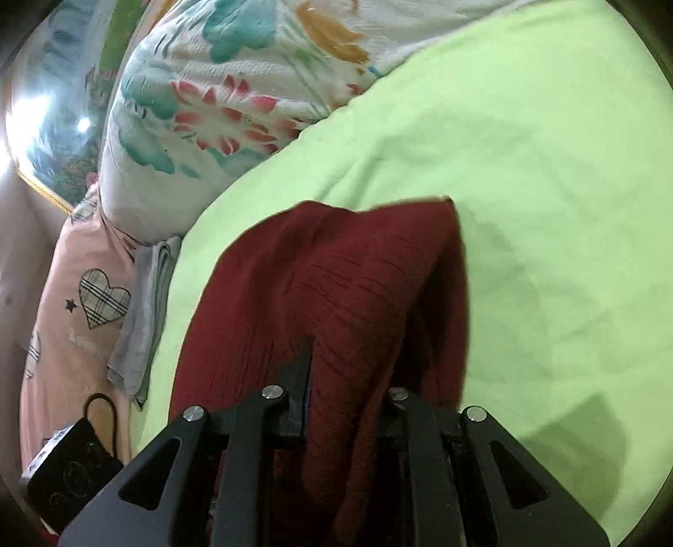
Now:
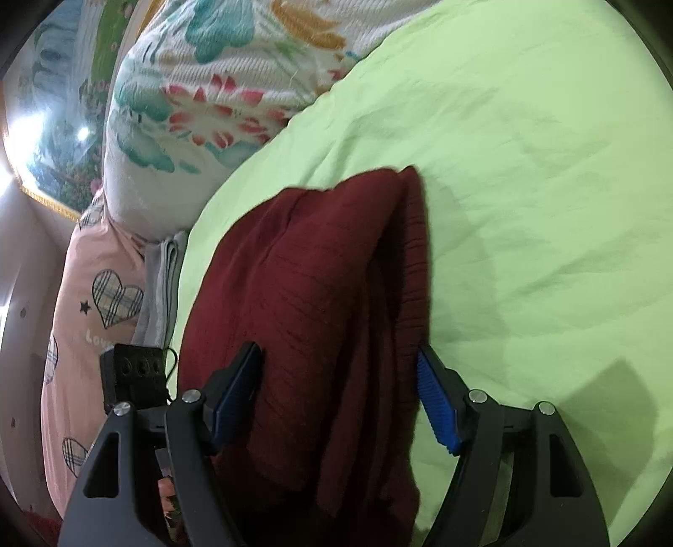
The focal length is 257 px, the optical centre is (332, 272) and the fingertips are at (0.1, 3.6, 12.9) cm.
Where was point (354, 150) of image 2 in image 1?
[379, 172]
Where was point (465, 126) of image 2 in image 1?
[503, 162]
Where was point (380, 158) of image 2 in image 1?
[408, 185]
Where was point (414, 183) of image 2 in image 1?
[451, 218]
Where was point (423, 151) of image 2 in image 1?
[458, 183]
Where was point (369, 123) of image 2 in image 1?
[397, 145]
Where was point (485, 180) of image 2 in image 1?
[524, 222]
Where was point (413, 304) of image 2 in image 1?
[454, 344]
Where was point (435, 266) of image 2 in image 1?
[473, 307]
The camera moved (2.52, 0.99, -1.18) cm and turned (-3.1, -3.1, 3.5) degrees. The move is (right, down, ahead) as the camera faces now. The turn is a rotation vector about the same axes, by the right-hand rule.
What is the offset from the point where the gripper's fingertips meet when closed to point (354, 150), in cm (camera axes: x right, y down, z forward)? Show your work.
In image 1: (379, 172)
Lens distortion: small
Without the rotation = (379, 172) rotated by (3.1, 3.1, -3.5) degrees = (388, 151)
Shift in x = 388 - 354 = 34 px
Pixels from centre = 388 - 332 = 56 px
Depth = (focal length * move right - pixels from centre * move ahead) / shift = (257 * 2.52 - 56 * (-1.18)) / 34 = (647.64 - (-66.08)) / 34 = 713.72 / 34 = 21.0 cm
Right of the camera ~ 2.0 cm
Down from the camera ~ -10.9 cm
Offset = (right, down, depth) - fingertips = (2.0, -10.9, 21.0) - (0.1, 3.6, 12.9) = (1.9, -14.5, 8.1) cm
Between the fingers? no
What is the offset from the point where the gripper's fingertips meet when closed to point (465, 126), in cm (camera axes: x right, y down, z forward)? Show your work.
In image 1: (503, 162)
Lens distortion: too large to triangulate
Estimated depth ~ 12.5 cm
Right of the camera ~ 8.3 cm
Down from the camera ~ -9.1 cm
Offset = (right, down, depth) - fingertips = (8.3, -9.1, 12.5) - (0.1, 3.6, 12.9) = (8.2, -12.7, -0.4) cm
Between the fingers? no
